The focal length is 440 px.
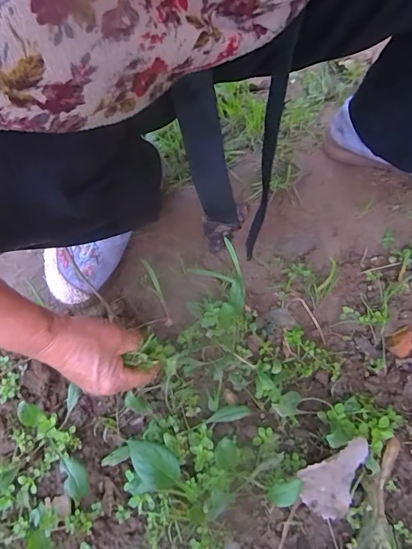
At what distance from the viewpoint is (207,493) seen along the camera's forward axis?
42.2cm

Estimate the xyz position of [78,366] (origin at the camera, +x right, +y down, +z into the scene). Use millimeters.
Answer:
(-116, 83, 402)

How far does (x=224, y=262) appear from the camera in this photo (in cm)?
56.1

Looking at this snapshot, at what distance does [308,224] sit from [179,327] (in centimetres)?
20.7

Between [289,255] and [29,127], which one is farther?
[289,255]

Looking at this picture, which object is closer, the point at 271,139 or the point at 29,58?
the point at 29,58

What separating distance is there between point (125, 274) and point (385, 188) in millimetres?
343

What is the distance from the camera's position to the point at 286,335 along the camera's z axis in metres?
0.52

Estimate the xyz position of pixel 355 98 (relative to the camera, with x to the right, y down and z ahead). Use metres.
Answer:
(0.174, -0.204, 0.515)

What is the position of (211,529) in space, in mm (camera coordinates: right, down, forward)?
(6, 248, 429)

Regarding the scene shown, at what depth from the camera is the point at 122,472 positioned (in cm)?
47.4

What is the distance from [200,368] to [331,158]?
0.33m

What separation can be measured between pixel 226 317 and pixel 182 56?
302 millimetres

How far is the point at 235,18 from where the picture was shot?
222mm

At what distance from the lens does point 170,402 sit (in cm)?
50.6

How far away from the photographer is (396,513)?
441 millimetres

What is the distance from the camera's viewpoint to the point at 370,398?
1.621ft

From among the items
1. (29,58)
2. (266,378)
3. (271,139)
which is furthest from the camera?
(266,378)

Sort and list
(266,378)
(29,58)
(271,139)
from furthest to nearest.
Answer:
(266,378)
(271,139)
(29,58)

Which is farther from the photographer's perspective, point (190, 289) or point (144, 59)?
point (190, 289)

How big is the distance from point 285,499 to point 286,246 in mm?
284

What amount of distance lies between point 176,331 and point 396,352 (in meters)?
0.26

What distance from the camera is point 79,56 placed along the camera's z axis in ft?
0.57
